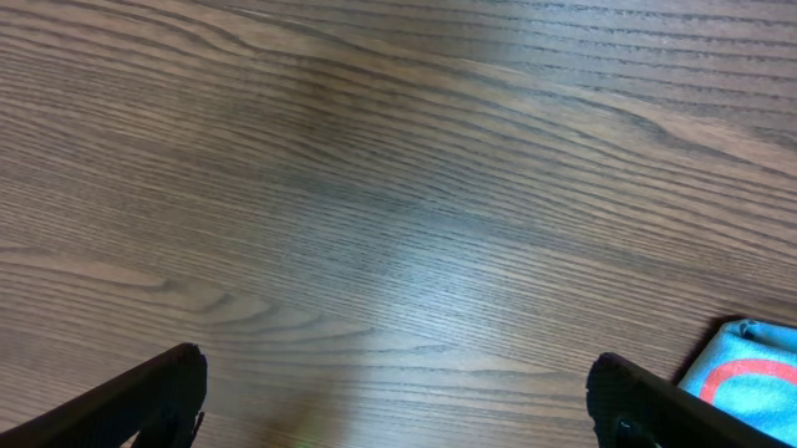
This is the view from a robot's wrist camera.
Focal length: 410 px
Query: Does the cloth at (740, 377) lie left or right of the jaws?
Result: Right.
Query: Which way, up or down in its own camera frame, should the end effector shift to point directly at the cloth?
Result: Down.
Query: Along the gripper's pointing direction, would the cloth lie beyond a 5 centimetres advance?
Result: Yep.
